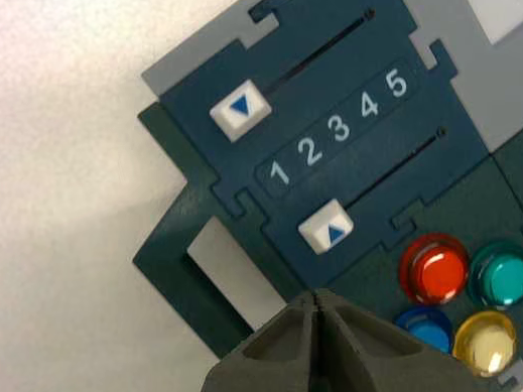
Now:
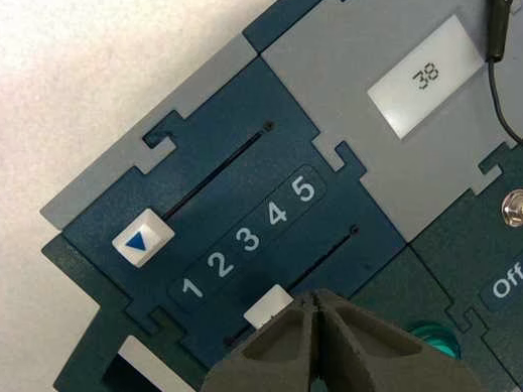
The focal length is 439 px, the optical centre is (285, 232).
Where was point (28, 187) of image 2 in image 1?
[99, 94]
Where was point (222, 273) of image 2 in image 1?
[310, 161]
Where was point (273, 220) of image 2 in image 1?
[365, 111]
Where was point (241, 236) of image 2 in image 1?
[332, 124]
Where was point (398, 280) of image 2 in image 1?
[478, 191]
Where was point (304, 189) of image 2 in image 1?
[397, 84]
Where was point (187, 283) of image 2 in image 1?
[276, 167]
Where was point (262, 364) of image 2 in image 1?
on the gripper
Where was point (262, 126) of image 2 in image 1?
[364, 13]
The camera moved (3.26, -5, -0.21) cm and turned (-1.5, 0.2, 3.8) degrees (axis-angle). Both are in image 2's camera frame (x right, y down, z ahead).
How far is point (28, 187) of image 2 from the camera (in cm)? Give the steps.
In image 1: (99, 94)
Lens distortion: small
Corrected for the turn = (99, 94) rotated by (1.5, -0.2, -3.8) degrees = (86, 94)
Disparity in y = 94 − 187 = -93 px
Pixels from centre = 94 − 232 = -138 px
Depth = (focal length × move down − pixels from centre × move ahead) ÷ disparity = (439 × (-5) − (-138) × (-0.21)) ÷ (-93) = (-2195 − 28.98) ÷ (-93) = -2223.98 ÷ (-93) = 23.9 cm
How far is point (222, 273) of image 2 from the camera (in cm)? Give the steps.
In image 1: (310, 161)
Lens distortion: small
Corrected for the turn = (310, 161) rotated by (1.5, -0.2, -3.8) degrees = (303, 148)
Disparity in y = 148 − 273 = -125 px
Pixels from centre = 148 − 232 = -84 px
Depth = (focal length × move down − pixels from centre × move ahead) ÷ disparity = (439 × (-5) − (-84) × (-0.21)) ÷ (-125) = (-2195 − 17.64) ÷ (-125) = -2212.64 ÷ (-125) = 17.7 cm
